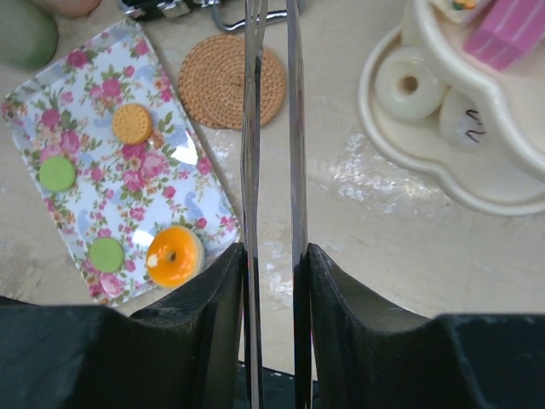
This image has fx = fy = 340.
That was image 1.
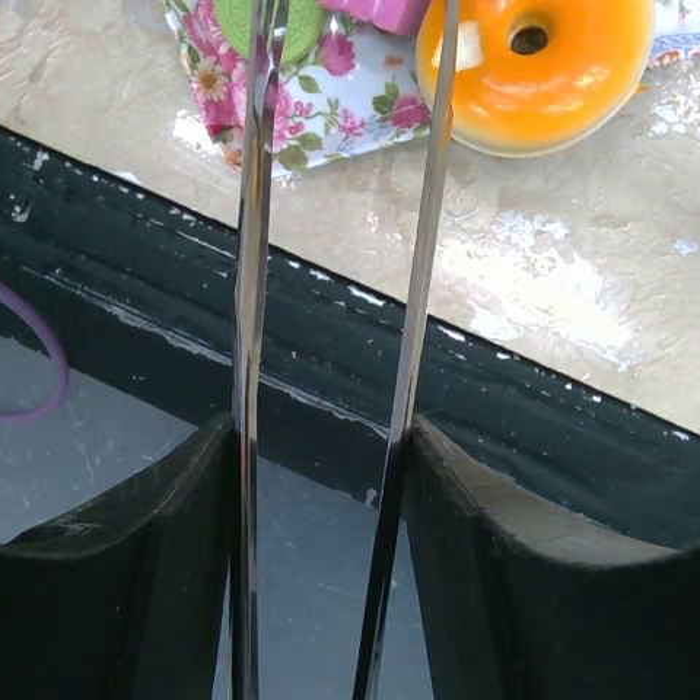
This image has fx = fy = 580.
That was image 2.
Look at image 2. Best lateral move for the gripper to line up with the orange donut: right.
